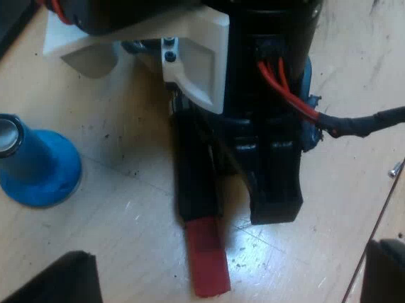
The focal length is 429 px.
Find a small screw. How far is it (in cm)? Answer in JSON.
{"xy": [396, 170], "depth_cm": 30.6}
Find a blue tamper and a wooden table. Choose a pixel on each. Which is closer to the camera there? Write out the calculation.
Blue tamper: at (35, 163), depth ≈ 24.0 cm
Wooden table: at (120, 241), depth ≈ 27.8 cm
Compare the depths: 24.0 < 27.8
Closer: blue tamper
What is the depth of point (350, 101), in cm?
31.6
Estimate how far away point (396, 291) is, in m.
0.100
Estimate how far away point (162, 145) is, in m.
0.295
